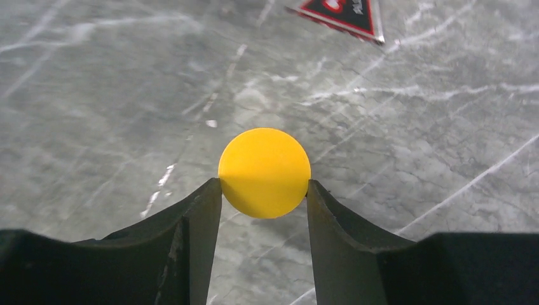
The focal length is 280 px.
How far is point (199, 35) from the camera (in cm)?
19.9
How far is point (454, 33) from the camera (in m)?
0.187
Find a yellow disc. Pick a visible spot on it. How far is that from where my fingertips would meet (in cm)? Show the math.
Where the fingertips would meet: at (263, 185), depth ≈ 14.9 cm
Yellow disc: at (264, 165), depth ≈ 14.5 cm
Forward = object depth - fingertip depth = 14.5 - 14.9 = -0.4 cm
Right of the fingertips ≈ 0.1 cm
Down from the fingertips ≈ -1.1 cm
Total distance = √(forward² + right² + down²) = √((-0.4)² + 0.1² + (-1.1)²) = 1.2 cm
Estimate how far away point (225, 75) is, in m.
0.198
